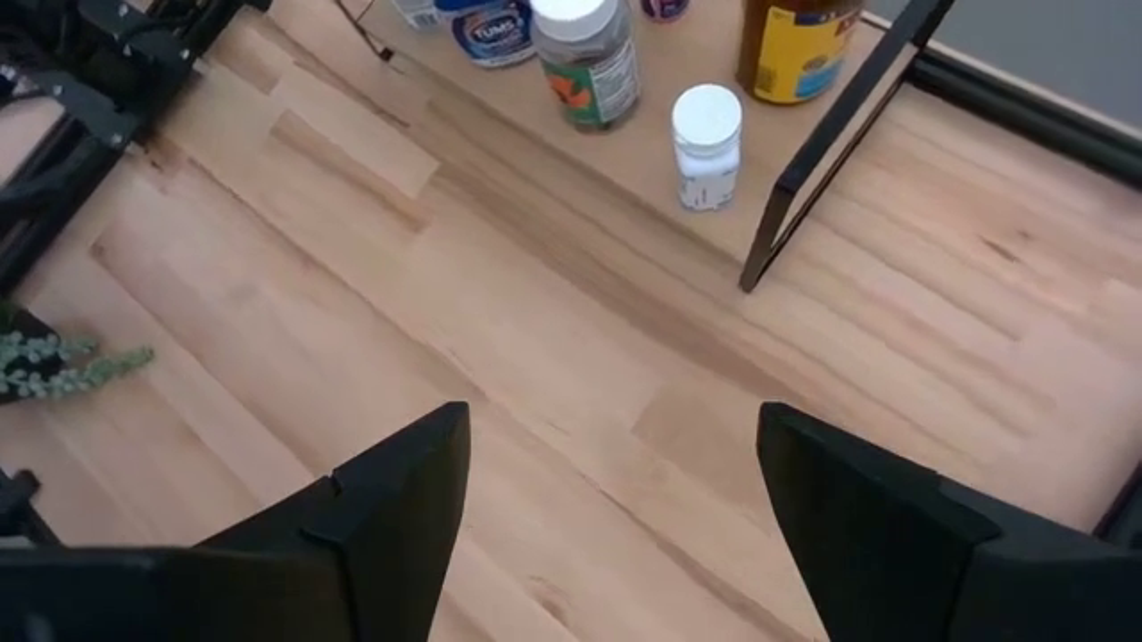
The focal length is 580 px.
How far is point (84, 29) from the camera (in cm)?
52.7
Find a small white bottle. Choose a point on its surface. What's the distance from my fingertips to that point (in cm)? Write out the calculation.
Where the fingertips would meet: pixel (622, 422), depth ≈ 10.9 cm
Small white bottle: pixel (707, 106), depth ≈ 33.3 cm
Forward = object depth - fingertip depth = 33.3 - 10.9 = 22.4 cm
Right of the fingertips ≈ 7.1 cm
Down from the fingertips ≈ -14.4 cm
Total distance = √(forward² + right² + down²) = √(22.4² + 7.1² + (-14.4)²) = 27.6 cm
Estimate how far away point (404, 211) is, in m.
0.513
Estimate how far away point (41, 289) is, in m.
0.581
